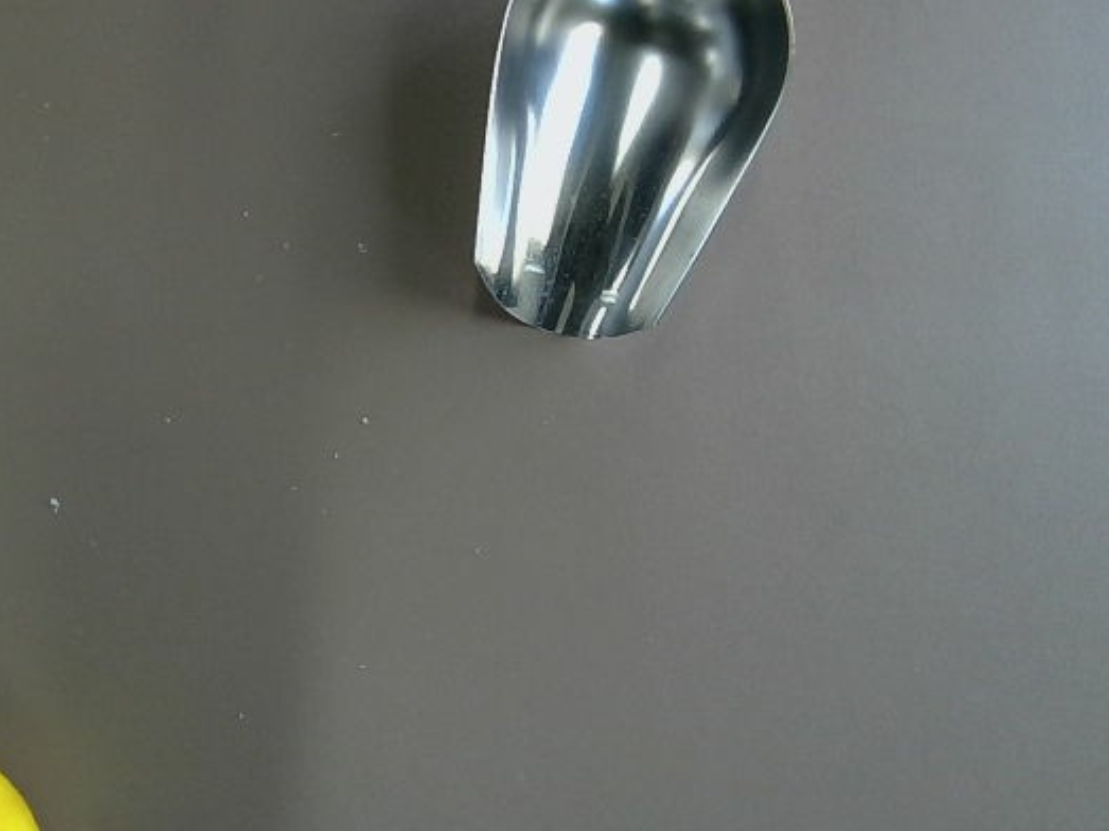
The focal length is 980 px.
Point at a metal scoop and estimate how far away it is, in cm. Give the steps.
Pixel: (647, 24)
Opposite edges: (499, 48), (779, 94)
Size in pixels = √((779 − 499)² + (94 − 48)²) = 284 px
True size ≈ 9.6 cm
Depth = focal length × true size ÷ size in pixels = 980 × 9.6 ÷ 284 = 33.1 cm
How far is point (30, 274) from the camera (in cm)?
35.3
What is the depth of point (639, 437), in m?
0.357
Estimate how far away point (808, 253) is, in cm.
36.4
